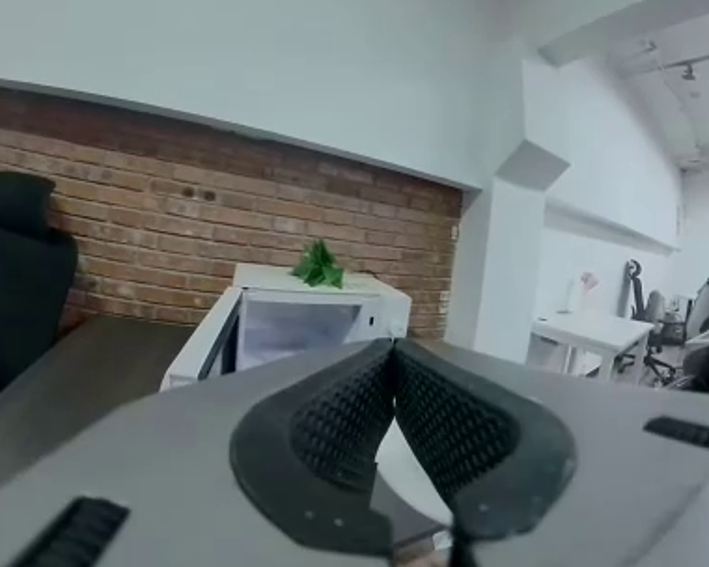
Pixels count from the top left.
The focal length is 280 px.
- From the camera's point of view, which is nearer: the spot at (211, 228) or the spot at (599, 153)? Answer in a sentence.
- Looking at the spot at (211, 228) and the spot at (599, 153), the camera sits closer to the spot at (211, 228).
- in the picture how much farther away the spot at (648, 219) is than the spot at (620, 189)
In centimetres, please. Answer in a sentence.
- The spot at (648, 219) is more remote from the camera than the spot at (620, 189) by 42.0 centimetres.
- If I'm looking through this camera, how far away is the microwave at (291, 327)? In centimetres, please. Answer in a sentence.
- From where the picture was taken, the microwave at (291, 327) is about 92.4 centimetres away.
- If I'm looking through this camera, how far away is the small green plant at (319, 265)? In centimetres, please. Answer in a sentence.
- The range from the camera to the small green plant at (319, 265) is 71.2 centimetres.
